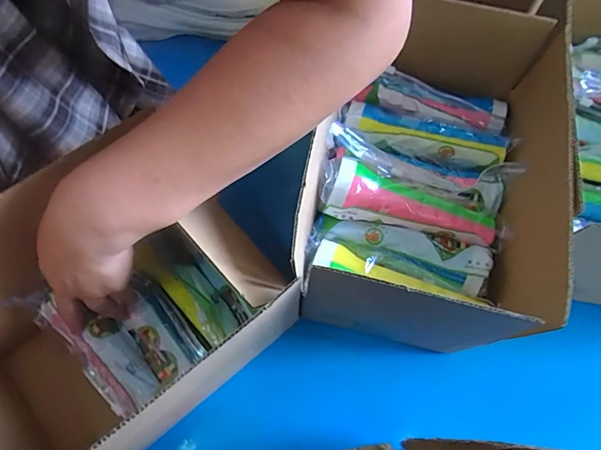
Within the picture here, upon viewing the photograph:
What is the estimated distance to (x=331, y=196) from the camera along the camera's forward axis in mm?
386

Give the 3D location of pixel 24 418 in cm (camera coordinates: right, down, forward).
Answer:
(-26.2, 18.4, 39.8)

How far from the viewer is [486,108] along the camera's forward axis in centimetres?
44.0

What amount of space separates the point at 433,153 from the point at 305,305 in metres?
0.199

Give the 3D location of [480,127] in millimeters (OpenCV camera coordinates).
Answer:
(189, -102, 441)

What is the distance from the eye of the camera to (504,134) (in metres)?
0.412

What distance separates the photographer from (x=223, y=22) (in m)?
0.583

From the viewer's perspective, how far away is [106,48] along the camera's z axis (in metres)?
0.350

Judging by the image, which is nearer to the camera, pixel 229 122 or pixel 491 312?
pixel 229 122

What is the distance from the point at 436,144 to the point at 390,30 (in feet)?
0.615

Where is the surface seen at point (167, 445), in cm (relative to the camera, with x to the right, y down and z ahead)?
(-13.1, 21.7, 40.7)

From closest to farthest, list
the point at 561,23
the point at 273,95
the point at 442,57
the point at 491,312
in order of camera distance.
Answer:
the point at 273,95
the point at 491,312
the point at 561,23
the point at 442,57

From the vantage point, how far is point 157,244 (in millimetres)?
427

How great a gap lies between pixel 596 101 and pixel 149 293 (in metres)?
0.505

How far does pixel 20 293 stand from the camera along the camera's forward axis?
37.6cm

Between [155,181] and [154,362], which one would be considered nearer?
[155,181]

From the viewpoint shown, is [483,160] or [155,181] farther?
[483,160]

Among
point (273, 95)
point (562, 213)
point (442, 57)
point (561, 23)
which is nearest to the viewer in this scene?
point (273, 95)

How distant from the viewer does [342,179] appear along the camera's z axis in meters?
0.383

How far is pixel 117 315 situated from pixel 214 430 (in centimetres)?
15.0

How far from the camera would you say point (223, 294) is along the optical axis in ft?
1.392

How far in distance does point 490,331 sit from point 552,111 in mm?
195

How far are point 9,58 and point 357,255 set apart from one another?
1.048 feet
